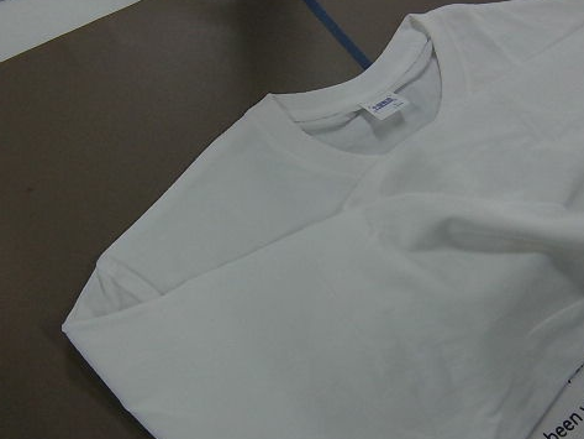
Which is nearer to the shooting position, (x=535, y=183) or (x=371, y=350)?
(x=371, y=350)

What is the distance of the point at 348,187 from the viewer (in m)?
0.426

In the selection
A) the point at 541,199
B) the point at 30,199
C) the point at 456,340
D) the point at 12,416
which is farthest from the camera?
the point at 541,199

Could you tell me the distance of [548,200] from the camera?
16.98 inches

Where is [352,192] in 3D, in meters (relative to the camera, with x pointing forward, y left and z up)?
(0.425, -0.045, 0.020)

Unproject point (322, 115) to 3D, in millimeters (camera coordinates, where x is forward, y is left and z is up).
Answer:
(452, -24, 81)

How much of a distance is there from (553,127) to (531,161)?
0.040 meters

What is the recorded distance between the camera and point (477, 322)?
1.258 ft

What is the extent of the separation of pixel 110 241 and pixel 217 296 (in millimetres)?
85

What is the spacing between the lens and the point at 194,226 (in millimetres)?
403

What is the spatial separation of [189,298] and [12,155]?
173mm

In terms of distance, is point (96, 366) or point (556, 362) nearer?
point (96, 366)

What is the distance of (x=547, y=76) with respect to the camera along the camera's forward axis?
1.591ft

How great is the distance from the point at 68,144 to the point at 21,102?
0.180ft

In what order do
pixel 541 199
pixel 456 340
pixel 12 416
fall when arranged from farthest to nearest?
pixel 541 199 → pixel 456 340 → pixel 12 416

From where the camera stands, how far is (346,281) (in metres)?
0.393

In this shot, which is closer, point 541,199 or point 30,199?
point 30,199

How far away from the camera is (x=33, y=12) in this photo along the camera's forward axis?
612 mm

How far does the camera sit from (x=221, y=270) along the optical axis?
1.281 feet

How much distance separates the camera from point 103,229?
39.9 cm

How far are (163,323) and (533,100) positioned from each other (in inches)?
13.43

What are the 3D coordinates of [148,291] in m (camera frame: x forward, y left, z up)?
(0.379, 0.095, -0.047)

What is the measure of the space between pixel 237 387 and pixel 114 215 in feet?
0.488
